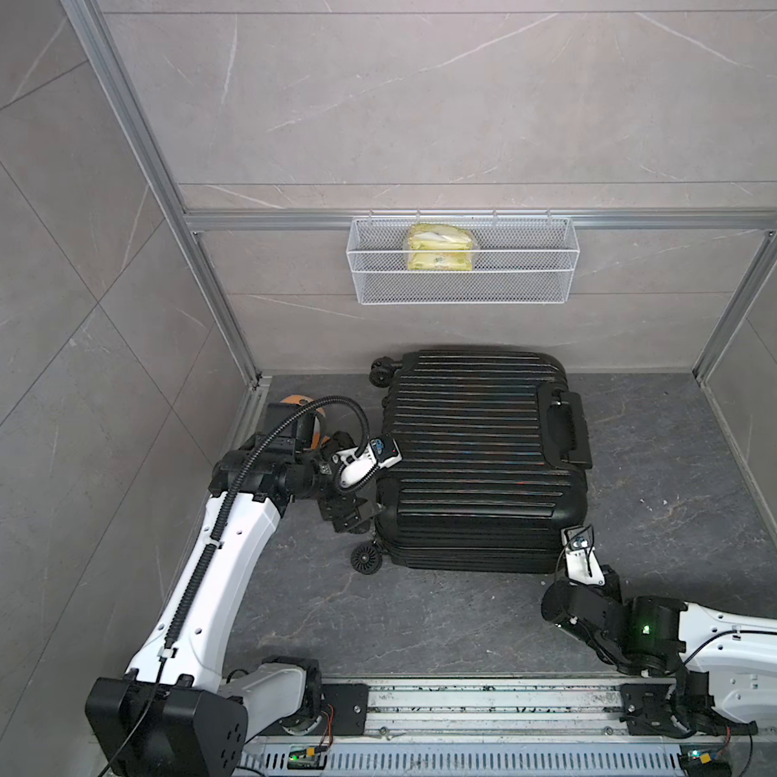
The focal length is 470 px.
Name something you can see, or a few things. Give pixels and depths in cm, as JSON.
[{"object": "white wire mesh basket", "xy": [417, 261], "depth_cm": 88.1}]
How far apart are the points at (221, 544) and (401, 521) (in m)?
0.327
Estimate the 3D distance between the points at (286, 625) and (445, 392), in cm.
51.0
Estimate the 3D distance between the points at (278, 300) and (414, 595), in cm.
73.7
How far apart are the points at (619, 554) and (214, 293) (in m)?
1.017
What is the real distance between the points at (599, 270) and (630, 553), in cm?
60.6
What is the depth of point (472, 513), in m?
0.745
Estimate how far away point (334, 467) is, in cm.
64.6
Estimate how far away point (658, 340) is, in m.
1.198
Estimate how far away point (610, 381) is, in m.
1.226
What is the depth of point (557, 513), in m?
0.740
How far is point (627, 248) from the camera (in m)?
0.984
